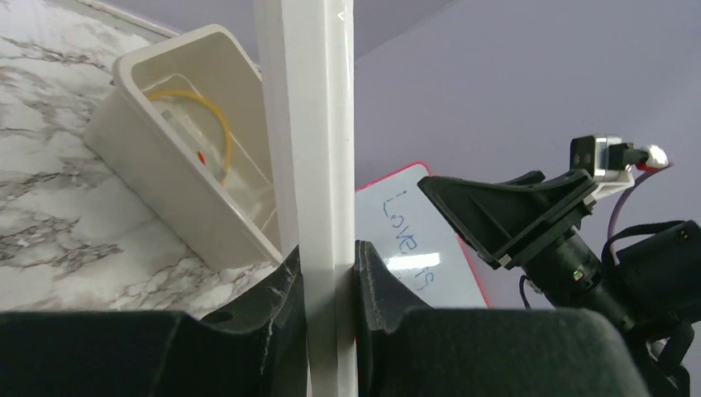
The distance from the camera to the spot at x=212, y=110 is 55 centimetres.
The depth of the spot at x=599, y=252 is 69 centimetres.
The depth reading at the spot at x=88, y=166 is 42 centimetres.
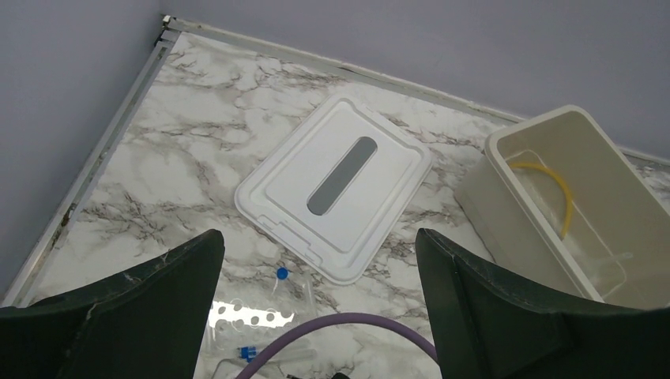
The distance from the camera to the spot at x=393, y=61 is 65 centimetres.
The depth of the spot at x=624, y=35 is 53 centimetres.
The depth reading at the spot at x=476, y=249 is 55 centimetres.
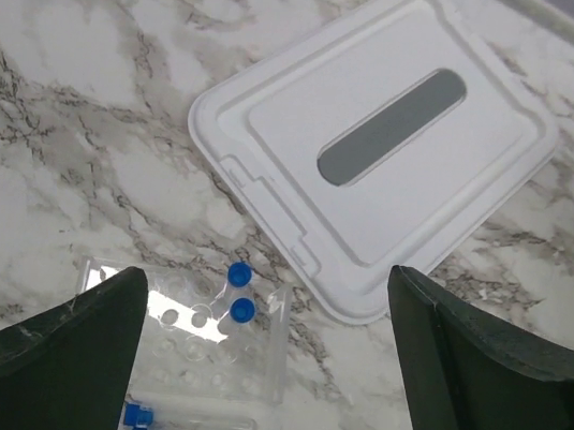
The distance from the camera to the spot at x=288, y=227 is 34 centimetres.
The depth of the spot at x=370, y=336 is 34 centimetres.
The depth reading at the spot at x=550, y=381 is 6 centimetres.
